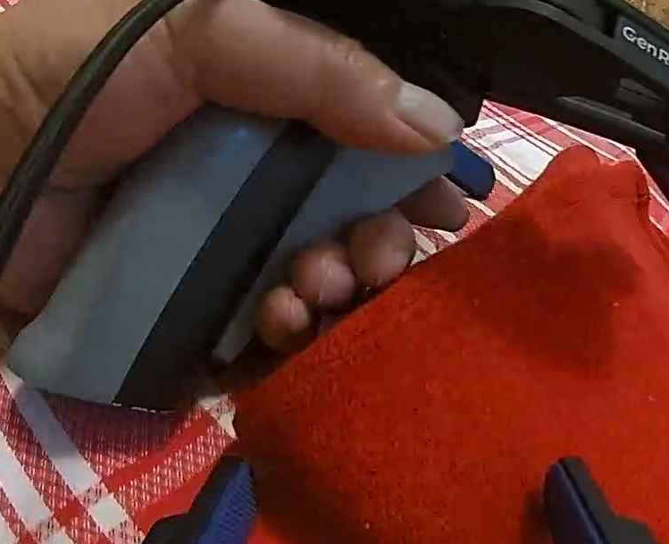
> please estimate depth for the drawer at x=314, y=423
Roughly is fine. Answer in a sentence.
I can't tell, because I don't see any drawer.
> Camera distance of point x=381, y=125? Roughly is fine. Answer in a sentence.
From the look of it, point x=381, y=125 is 0.11 m from the camera.
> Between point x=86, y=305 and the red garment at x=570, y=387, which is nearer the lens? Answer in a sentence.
In the comparison between the red garment at x=570, y=387 and point x=86, y=305, the closer to the camera is point x=86, y=305.
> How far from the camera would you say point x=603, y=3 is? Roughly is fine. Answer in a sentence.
Looking through the camera, point x=603, y=3 is about 0.10 m away.
